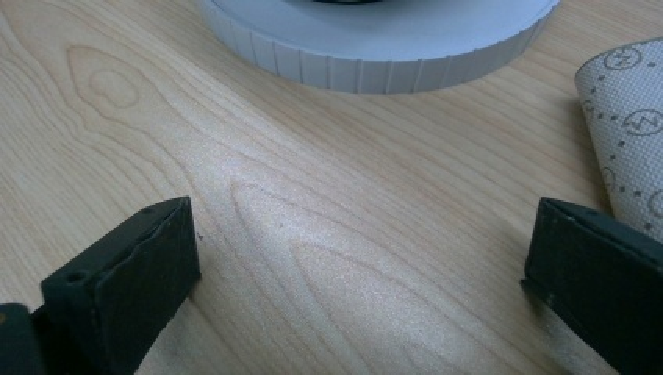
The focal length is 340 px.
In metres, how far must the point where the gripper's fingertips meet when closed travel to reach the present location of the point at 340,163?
0.017

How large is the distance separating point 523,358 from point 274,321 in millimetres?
64

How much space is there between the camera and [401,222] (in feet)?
0.333

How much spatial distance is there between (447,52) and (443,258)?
69 millimetres

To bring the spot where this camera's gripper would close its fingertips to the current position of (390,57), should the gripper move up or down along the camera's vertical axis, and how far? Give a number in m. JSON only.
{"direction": "up", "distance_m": 0.052}

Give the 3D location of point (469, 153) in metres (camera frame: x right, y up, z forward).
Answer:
(0.046, 0.011, 0.112)

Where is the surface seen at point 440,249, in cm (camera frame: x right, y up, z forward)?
(3.2, -1.8, 9.8)

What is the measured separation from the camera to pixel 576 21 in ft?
0.467

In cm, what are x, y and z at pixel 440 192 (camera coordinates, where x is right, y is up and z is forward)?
(3.4, -0.1, 10.6)

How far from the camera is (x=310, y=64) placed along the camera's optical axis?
0.118 m

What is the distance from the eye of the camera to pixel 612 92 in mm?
101

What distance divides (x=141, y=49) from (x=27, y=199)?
0.069 meters

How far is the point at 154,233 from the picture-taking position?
0.067 m

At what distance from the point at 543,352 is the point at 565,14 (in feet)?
0.454

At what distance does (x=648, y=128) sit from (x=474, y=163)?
0.145 feet

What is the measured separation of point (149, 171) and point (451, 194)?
9.7 centimetres

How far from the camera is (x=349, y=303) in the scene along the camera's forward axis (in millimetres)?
91

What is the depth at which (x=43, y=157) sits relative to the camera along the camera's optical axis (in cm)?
11.2

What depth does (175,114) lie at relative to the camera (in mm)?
120

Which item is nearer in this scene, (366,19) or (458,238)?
(458,238)

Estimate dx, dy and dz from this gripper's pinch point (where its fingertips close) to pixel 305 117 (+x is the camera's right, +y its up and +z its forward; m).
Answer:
(-0.018, 0.033, 0.007)

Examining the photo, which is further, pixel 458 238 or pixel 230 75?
pixel 230 75

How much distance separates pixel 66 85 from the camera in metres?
0.126

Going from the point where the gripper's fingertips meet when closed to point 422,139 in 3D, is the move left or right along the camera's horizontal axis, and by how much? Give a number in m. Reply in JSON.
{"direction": "right", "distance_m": 0.022}

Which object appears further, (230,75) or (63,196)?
(230,75)

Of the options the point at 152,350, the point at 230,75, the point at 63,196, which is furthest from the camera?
the point at 230,75

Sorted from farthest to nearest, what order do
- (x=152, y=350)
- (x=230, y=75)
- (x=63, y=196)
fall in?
(x=230, y=75) → (x=63, y=196) → (x=152, y=350)
